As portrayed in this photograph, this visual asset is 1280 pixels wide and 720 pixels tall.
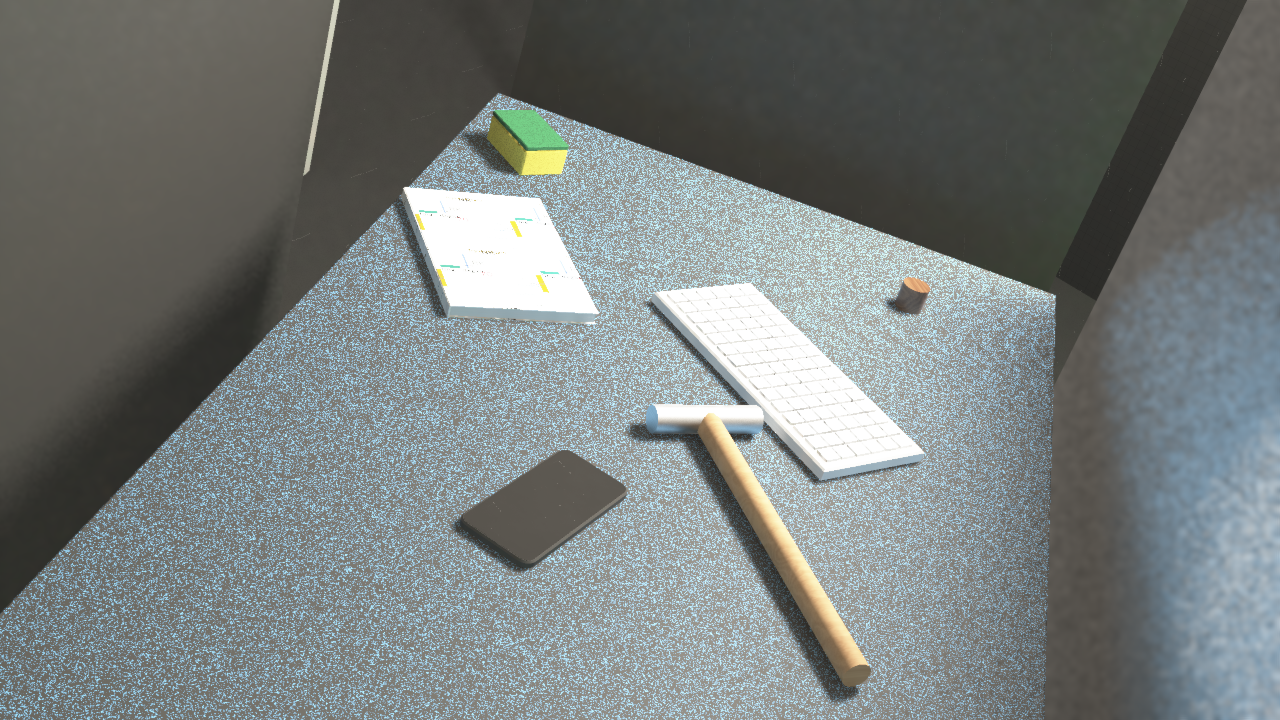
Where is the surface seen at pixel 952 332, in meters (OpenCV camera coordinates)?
(0.352, -0.031, 1.785)

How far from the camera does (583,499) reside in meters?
1.335

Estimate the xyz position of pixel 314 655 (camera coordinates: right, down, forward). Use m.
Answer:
(-0.230, 0.208, 1.117)

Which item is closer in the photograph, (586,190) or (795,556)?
(795,556)

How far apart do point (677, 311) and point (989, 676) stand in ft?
1.690

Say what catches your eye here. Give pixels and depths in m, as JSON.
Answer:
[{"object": "cylinder", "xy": [912, 295], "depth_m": 1.782}, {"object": "book", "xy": [496, 258], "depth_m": 1.618}]

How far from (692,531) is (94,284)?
687 mm

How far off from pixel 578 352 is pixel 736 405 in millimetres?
166

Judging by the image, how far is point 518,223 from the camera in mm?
1692

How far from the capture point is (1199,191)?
1.629 metres

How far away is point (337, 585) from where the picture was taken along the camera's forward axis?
1.182 m

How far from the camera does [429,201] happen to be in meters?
1.679

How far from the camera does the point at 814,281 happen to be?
5.895ft

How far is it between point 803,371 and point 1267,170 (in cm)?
47.0

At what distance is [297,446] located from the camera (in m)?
1.304

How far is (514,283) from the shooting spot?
158.7 cm

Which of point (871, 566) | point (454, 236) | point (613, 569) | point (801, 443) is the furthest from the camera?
point (454, 236)

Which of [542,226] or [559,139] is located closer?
[542,226]
